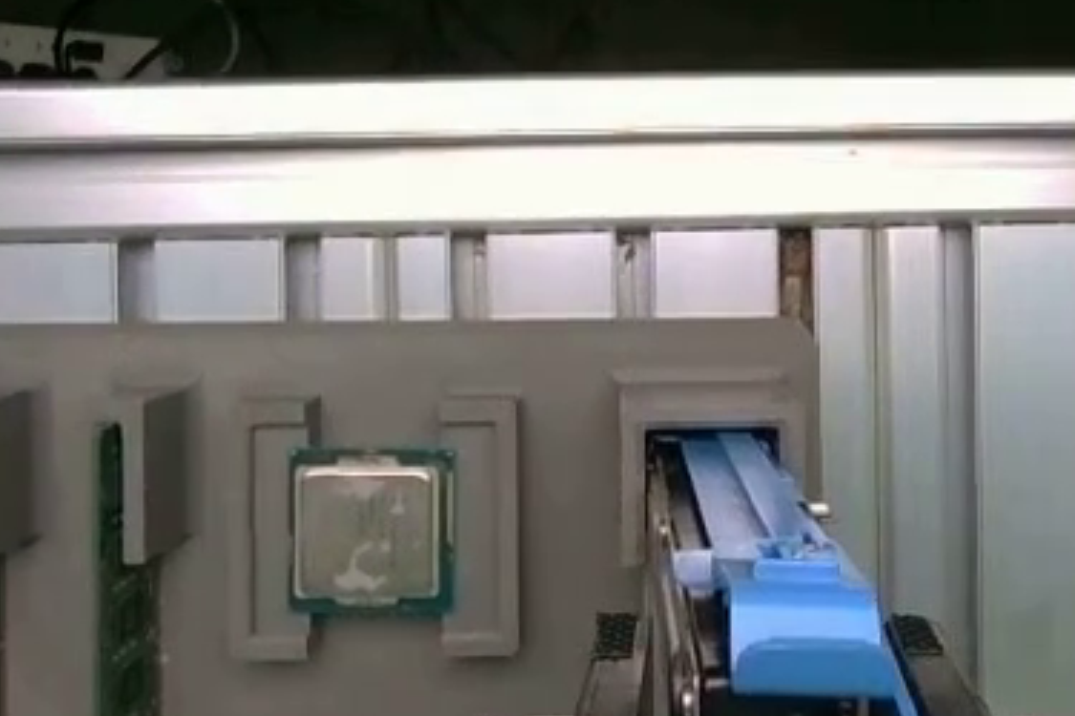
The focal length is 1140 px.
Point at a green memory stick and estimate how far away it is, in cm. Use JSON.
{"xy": [130, 665], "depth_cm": 24.6}
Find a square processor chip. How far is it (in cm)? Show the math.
Position in the image: (374, 534)
Edges: (290, 532), (451, 532)
Size in pixels = 451 - 290 = 161 px
Real size: about 3.6 cm
Depth = focal length * real size / size in pixels = 1140 * 3.6 / 161 = 25.5 cm
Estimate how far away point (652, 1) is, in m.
1.10
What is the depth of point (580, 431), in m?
0.27
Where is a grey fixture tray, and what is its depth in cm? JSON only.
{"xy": [75, 382], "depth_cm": 26.2}
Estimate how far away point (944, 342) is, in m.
0.28
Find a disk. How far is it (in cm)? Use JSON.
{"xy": [778, 579], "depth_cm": 13.9}
